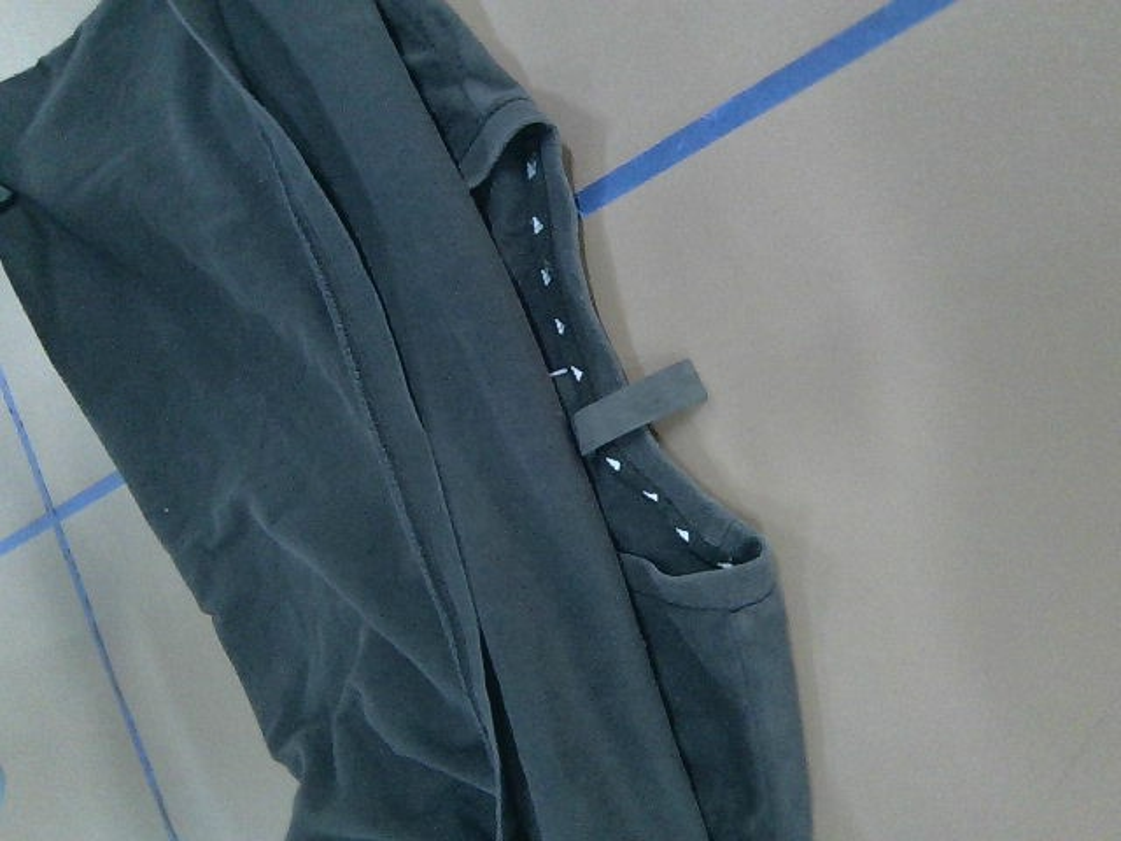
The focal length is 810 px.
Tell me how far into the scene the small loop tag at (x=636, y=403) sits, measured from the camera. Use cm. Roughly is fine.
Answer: Around 30 cm.
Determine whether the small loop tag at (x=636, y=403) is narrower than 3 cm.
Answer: yes
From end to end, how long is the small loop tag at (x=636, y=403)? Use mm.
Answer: 52 mm end to end.
